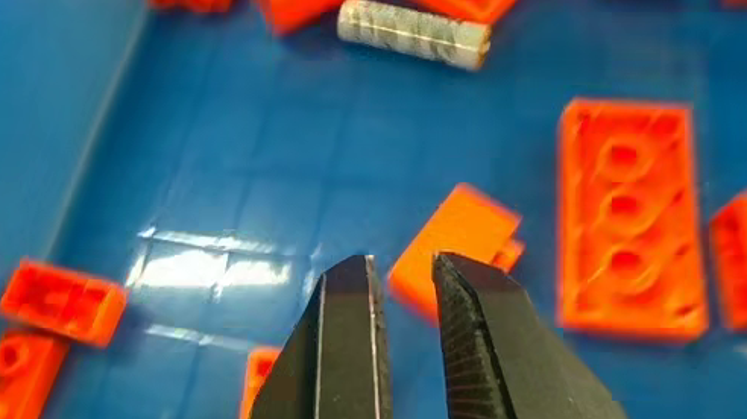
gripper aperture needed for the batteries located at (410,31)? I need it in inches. Roughly 0.5 in
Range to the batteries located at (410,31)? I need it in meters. Roughly 0.199 m
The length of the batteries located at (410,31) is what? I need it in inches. Roughly 2.0 in
